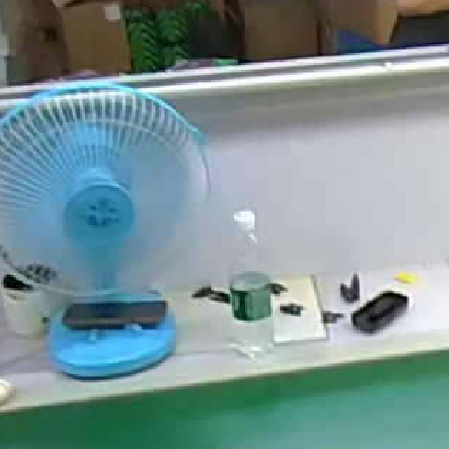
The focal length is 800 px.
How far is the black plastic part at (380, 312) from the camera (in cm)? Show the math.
Edges: (355, 328), (406, 295)
Actual size ≈ 10.1 cm
Apparent size = √((406 − 355)² + (328 − 295)²) = 61 px
Distance = focal length × actual size ÷ apparent size = 800 × 10.1 ÷ 61 = 132.5 cm
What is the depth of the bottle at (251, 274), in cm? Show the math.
Edges: (247, 210), (253, 356)
Actual size ≈ 22.3 cm
Apparent size = √((253 − 247)² + (356 − 210)²) = 146 px
Distance = focal length × actual size ÷ apparent size = 800 × 22.3 ÷ 146 = 122.2 cm
